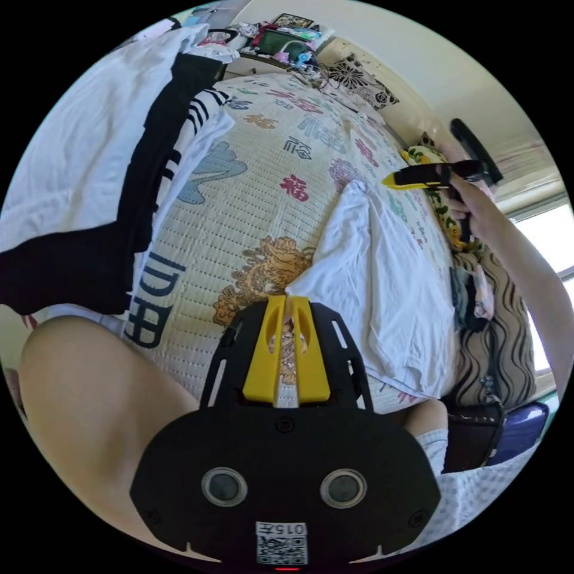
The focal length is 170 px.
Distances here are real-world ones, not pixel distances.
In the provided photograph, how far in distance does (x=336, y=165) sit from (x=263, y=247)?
0.284 metres

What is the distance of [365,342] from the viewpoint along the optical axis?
0.232m

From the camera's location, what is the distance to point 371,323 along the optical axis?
24.0cm

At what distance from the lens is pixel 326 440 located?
4.0cm

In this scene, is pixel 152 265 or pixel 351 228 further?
pixel 351 228

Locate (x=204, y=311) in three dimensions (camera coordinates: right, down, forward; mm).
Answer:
(-80, 18, 145)

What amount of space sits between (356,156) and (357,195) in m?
0.212

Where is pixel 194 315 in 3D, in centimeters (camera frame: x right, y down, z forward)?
(-8.8, 2.2, 14.0)

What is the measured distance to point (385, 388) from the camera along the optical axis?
24.6cm

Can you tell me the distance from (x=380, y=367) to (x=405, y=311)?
13.9 cm

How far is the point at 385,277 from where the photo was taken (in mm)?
272

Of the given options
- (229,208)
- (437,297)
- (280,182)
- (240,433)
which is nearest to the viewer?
(240,433)

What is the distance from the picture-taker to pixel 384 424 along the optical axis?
1.66 inches

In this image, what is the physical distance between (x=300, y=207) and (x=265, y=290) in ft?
0.442

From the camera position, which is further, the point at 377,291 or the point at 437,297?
the point at 437,297

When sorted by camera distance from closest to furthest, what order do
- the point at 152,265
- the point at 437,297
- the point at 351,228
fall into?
the point at 152,265 → the point at 351,228 → the point at 437,297

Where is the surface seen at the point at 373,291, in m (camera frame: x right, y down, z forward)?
(0.138, -0.001, 0.254)

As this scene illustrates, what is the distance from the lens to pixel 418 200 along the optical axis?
59.5cm

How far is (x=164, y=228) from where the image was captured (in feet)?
0.445

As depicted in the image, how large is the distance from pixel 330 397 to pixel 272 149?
33.0 cm

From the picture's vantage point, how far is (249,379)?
6.5 cm

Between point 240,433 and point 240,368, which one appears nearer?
point 240,433

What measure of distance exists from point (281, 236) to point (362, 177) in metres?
0.325
